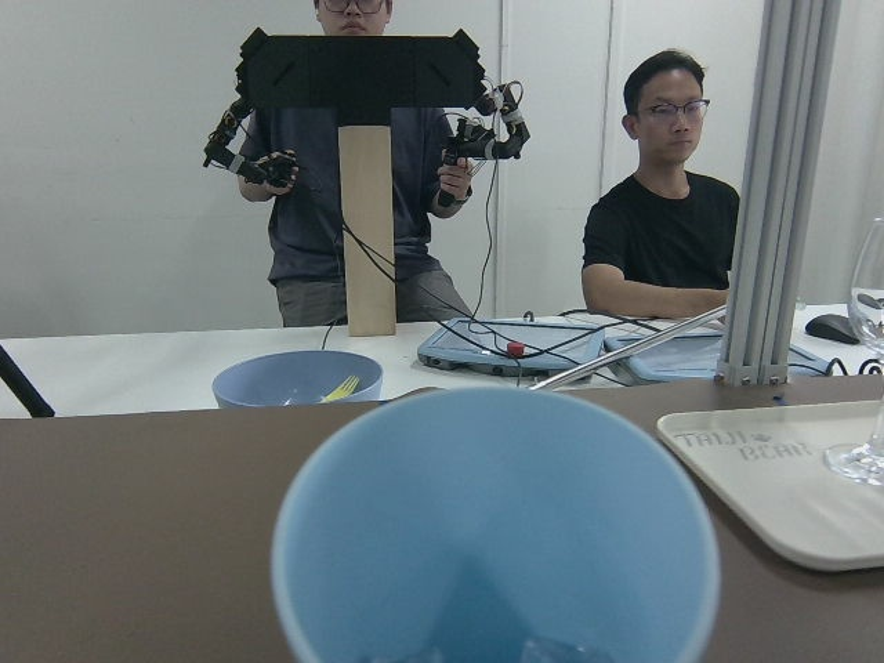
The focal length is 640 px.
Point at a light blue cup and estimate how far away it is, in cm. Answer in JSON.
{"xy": [464, 524], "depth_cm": 20.7}
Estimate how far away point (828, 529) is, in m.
0.433
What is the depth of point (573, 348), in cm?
106.6
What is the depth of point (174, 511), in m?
0.465
